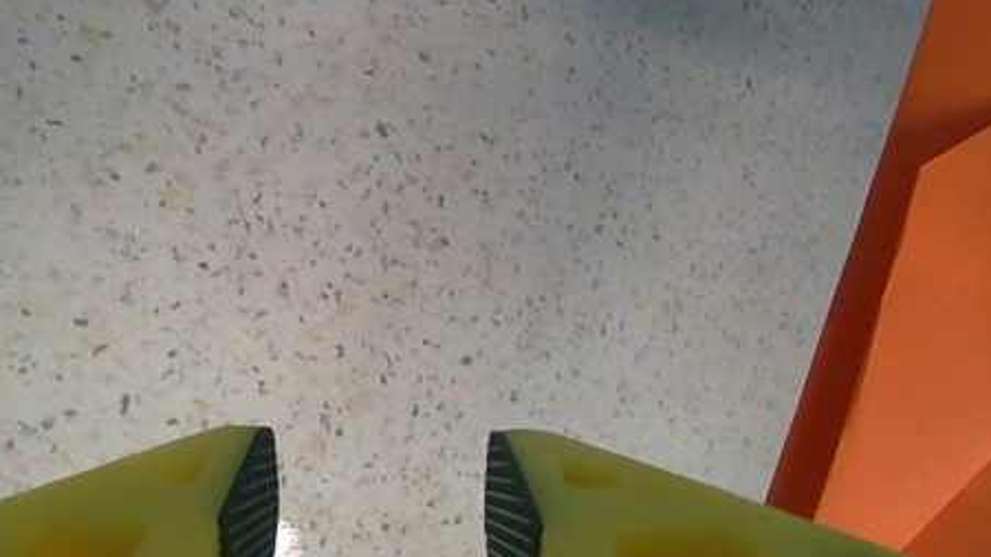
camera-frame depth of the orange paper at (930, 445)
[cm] 17.0 centimetres.
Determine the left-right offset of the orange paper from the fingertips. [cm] 11.0 centimetres to the right.
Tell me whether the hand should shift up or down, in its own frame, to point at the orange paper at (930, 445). Down.
